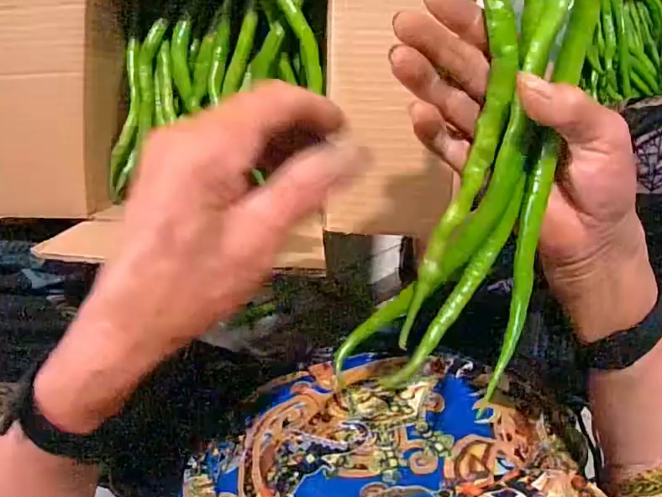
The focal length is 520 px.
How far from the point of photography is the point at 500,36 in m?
0.214

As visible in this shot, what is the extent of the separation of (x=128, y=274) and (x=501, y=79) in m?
0.182

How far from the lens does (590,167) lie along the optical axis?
221 millimetres

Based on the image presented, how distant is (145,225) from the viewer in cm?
18.1

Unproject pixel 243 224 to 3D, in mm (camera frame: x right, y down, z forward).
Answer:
(-33, -9, 193)

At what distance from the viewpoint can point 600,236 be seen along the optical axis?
0.816 feet

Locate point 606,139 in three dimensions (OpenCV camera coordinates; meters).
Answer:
(0.130, -0.046, 0.213)

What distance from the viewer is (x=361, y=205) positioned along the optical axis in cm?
35.4

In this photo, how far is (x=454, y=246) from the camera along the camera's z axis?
246mm

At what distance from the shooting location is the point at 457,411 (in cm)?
35.6

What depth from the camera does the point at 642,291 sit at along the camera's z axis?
26.2 centimetres

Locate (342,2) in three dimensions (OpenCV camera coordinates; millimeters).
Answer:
(11, -163, 317)

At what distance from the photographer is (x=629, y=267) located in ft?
0.847
